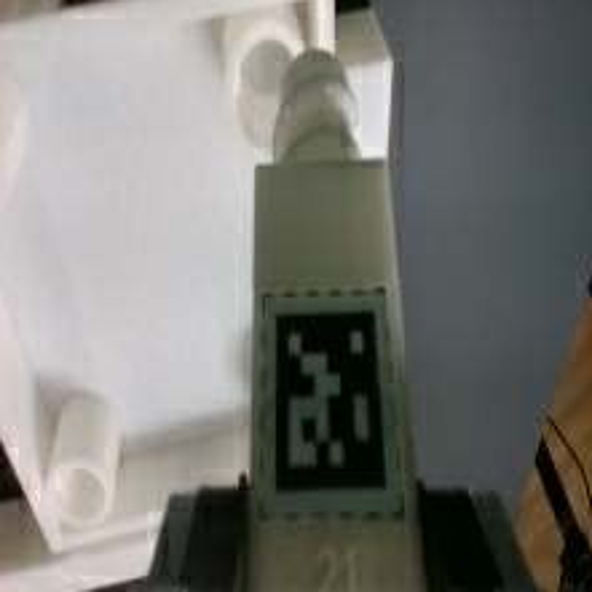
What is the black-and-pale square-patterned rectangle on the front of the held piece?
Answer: A fiducial marker tag
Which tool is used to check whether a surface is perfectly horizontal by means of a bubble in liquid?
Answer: A spirit level
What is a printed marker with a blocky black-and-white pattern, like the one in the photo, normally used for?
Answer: Helping cameras track an object's position
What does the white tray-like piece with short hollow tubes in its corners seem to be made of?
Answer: White plastic
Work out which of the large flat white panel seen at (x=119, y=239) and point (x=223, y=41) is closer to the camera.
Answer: Point (x=223, y=41).
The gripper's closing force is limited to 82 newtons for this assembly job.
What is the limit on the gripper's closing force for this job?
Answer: The gripper's closing force is limited to 82 newtons.
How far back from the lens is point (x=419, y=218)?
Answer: 23.1 cm.
